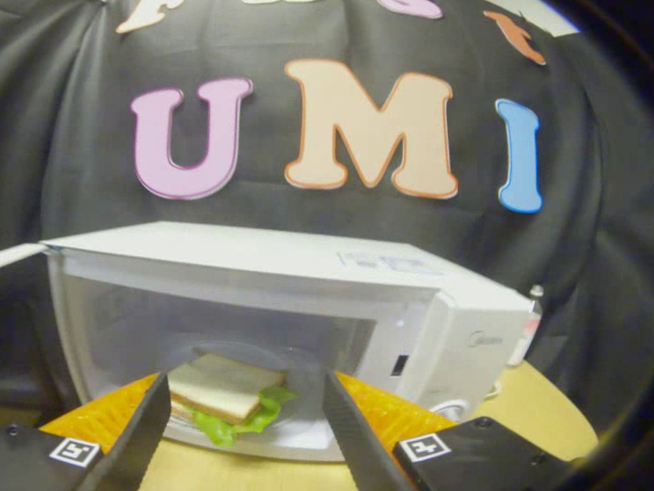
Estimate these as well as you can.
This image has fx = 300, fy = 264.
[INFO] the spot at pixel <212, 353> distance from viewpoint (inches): 13.5
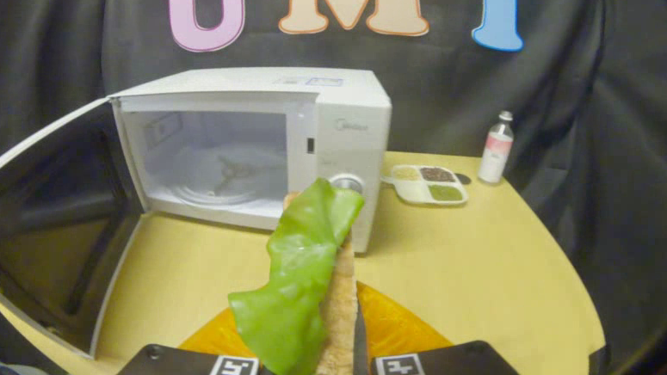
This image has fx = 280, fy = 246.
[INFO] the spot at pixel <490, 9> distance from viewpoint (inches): 18.0
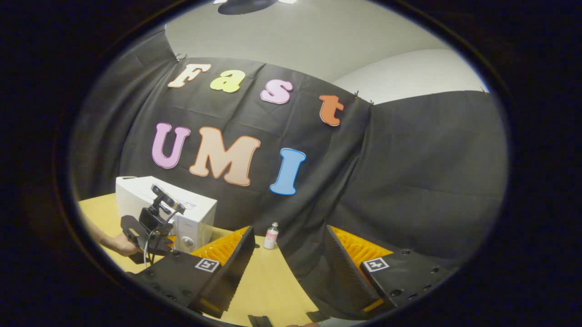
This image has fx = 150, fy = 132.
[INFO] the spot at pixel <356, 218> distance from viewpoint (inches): 28.3
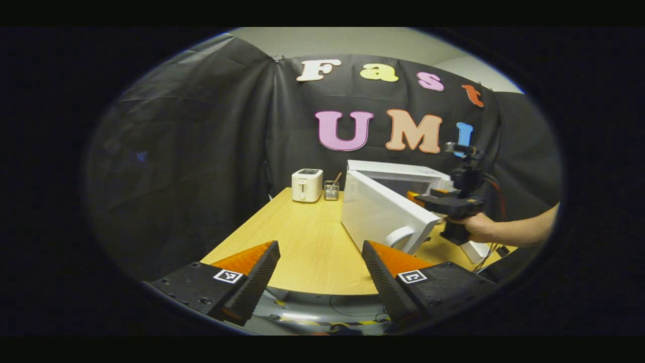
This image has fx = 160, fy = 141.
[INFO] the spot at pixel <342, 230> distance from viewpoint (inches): 21.5
